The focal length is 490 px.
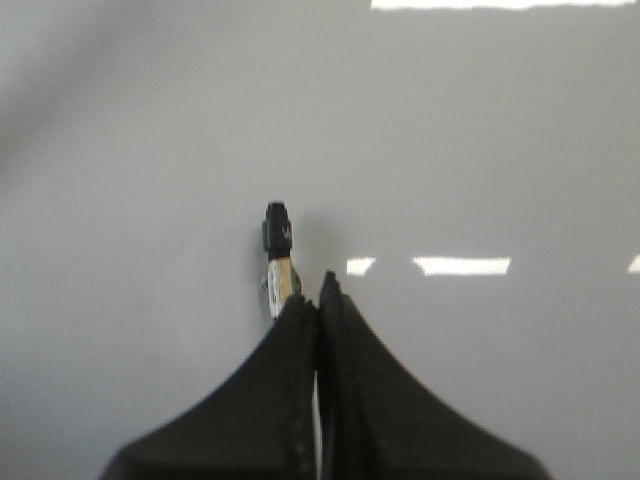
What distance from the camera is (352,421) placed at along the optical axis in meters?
0.073

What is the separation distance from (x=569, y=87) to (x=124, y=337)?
0.406 meters

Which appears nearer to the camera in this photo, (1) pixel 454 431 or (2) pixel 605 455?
(1) pixel 454 431

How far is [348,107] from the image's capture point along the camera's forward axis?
40.6 centimetres

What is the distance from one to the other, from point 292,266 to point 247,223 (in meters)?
0.055

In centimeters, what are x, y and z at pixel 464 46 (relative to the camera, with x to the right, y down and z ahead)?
(12.2, -14.5, 41.8)

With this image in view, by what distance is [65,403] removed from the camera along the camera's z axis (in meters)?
0.361

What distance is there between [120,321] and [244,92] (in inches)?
8.07

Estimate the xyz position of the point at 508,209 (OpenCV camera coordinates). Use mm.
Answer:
(148, -7, 389)

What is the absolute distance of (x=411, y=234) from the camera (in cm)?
38.5

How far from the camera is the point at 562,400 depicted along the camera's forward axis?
36.0 cm

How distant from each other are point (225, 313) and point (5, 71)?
0.274 m

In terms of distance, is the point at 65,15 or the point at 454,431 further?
the point at 65,15

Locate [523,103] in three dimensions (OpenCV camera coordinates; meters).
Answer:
(0.167, -0.094, 0.408)

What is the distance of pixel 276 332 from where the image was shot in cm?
10.3

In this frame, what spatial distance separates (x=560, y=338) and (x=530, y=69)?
0.718 feet

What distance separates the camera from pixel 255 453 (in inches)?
2.21

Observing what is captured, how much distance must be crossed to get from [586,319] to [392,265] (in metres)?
0.149

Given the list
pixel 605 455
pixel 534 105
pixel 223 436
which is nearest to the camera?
pixel 223 436

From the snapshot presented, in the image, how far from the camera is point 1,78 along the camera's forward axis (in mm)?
408

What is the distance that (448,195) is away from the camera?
391 millimetres

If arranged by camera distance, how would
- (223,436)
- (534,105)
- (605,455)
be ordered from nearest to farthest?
(223,436)
(605,455)
(534,105)

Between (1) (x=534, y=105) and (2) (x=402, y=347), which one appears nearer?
(2) (x=402, y=347)
